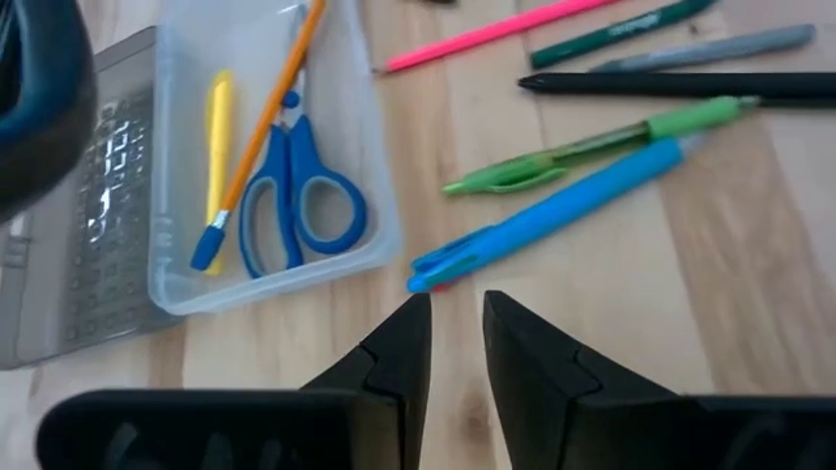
to point at the orange pencil near (261, 124) how must the gripper move in left right and up down Answer: Left 106 millimetres, up 34 millimetres.
How much more forward travel do the fingers need to be level with the yellow marker near (220, 137)? Answer: Around 173 millimetres.
Relative to my fingertips, how far to the side is the yellow marker near (220, 137)? Answer: Left 137 millimetres.
How far in front of the end effector tip, along its axis, is the orange pencil near (261, 124)? Answer: Around 163 millimetres.
